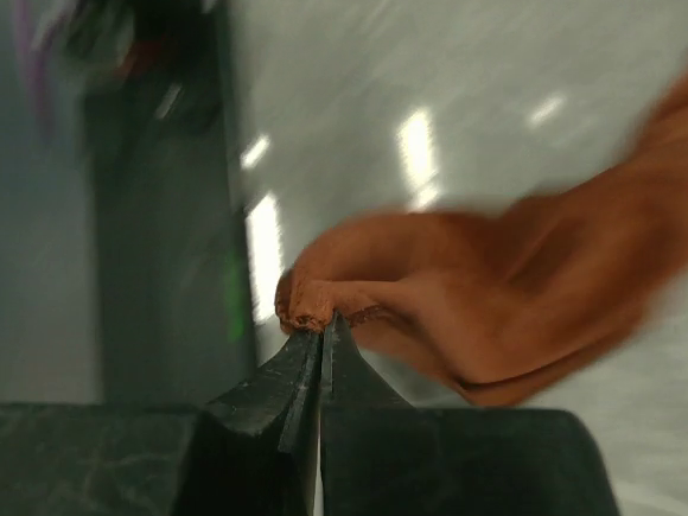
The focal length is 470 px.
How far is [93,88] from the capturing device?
400 mm

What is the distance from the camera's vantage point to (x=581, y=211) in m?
0.357

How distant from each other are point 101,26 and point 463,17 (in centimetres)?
31.7

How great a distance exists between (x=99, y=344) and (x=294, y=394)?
0.329 m

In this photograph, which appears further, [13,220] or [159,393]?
[13,220]

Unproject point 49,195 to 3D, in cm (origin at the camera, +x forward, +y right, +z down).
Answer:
(38.2, -24.4, -5.2)

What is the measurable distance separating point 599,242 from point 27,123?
0.477 metres

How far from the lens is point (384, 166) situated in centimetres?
38.3

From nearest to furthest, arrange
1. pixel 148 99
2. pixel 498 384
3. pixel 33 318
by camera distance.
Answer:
pixel 498 384, pixel 33 318, pixel 148 99

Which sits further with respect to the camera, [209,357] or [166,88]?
[166,88]

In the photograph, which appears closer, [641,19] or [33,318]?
[33,318]

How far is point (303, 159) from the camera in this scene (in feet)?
1.269

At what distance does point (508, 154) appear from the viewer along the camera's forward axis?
0.382m

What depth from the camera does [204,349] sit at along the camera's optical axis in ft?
1.160

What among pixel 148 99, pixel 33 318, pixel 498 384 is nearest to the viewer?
pixel 498 384

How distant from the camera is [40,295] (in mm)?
366

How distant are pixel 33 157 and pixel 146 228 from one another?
12.2 cm

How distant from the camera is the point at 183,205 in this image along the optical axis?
377 mm

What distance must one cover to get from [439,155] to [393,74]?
0.084 meters

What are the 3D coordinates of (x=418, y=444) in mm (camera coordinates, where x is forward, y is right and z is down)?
(32, 5, 13)

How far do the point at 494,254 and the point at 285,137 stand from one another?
0.195 m

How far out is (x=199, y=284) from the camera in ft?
1.195

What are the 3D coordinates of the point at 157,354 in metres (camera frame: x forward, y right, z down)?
(0.352, -0.142, 0.073)
